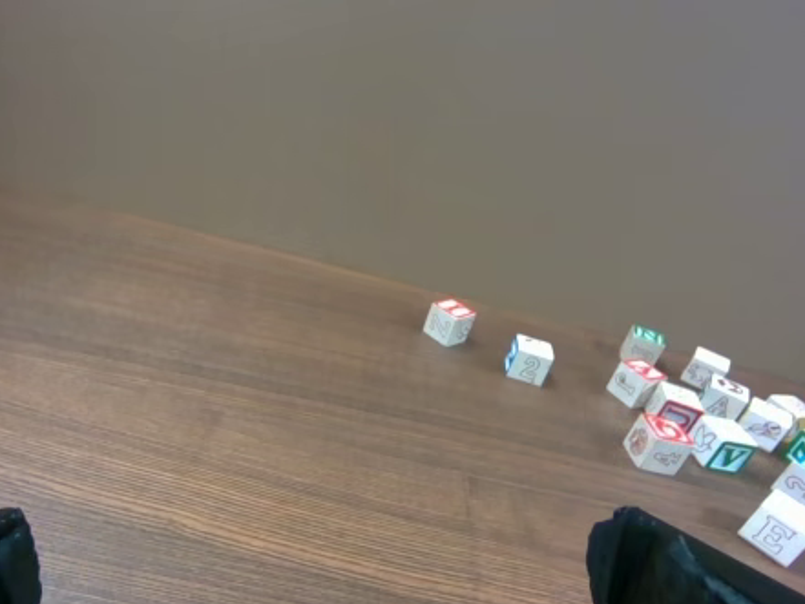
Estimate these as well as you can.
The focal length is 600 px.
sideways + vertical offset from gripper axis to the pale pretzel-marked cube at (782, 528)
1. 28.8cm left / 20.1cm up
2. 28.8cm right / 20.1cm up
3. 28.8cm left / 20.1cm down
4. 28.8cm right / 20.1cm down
4. 28.8cm right / 20.1cm down
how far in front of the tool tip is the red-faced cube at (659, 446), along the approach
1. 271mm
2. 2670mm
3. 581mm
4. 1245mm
1. 271mm
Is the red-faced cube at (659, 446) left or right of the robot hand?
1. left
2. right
2. right
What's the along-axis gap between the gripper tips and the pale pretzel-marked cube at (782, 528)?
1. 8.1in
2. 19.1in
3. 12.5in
1. 8.1in
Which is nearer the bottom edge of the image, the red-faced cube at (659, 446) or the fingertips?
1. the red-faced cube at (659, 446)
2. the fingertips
2. the fingertips
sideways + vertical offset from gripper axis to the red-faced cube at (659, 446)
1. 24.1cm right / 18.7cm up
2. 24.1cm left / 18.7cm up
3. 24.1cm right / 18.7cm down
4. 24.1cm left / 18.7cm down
3. 24.1cm right / 18.7cm down
